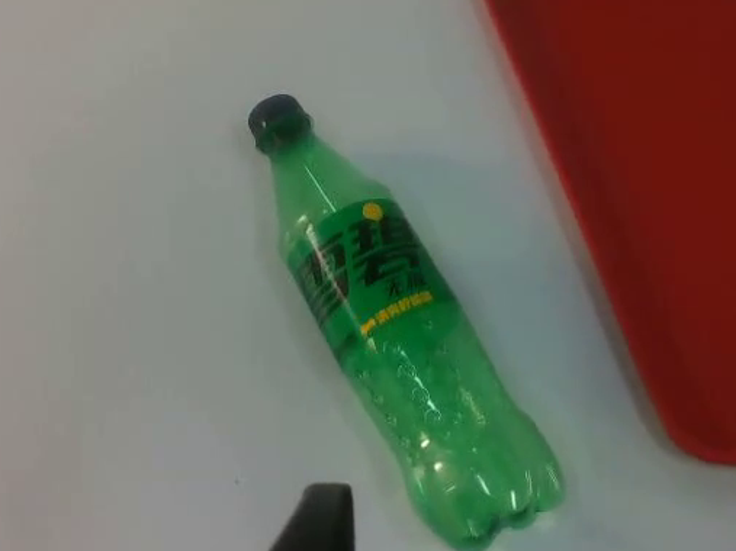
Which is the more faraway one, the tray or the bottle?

I think the tray.

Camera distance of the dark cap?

It's 44.7 cm away.

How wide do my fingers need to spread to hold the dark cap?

2.9 cm or so.

